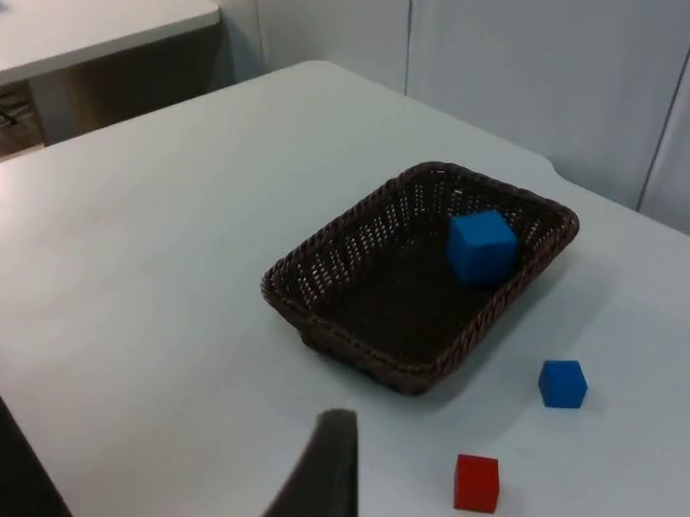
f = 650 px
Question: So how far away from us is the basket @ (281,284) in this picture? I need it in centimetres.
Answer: Depth: 59.0 centimeters.

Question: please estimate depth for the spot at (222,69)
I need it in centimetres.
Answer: It's roughly 141.2 centimeters from the lens.

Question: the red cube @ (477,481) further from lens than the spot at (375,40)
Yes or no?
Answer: No

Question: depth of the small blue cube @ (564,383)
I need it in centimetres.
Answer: I'd say 54.2 centimeters.

